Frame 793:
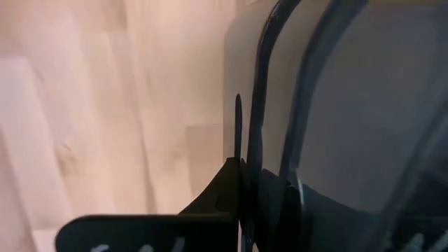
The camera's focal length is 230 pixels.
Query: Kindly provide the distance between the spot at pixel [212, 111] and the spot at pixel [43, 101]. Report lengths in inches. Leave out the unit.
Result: 6.8
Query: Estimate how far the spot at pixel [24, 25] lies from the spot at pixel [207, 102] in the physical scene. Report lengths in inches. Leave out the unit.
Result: 7.3
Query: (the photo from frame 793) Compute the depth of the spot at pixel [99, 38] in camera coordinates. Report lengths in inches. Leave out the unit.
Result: 8.7
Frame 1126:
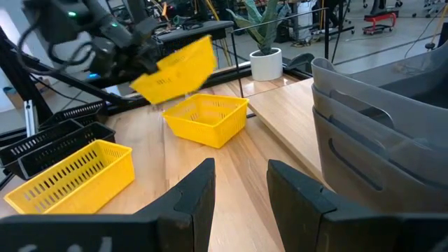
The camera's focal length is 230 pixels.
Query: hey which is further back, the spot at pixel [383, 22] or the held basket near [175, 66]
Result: spot at pixel [383, 22]
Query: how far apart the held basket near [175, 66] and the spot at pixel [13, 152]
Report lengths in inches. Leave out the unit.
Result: 16.1
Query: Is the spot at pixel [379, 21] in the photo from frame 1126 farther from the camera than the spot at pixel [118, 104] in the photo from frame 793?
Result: Yes
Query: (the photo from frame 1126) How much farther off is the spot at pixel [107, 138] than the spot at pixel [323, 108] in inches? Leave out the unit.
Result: 9.9
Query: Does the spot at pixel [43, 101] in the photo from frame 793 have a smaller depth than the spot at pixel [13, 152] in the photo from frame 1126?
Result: Yes
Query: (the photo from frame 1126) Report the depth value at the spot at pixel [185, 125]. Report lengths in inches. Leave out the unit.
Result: 16.6
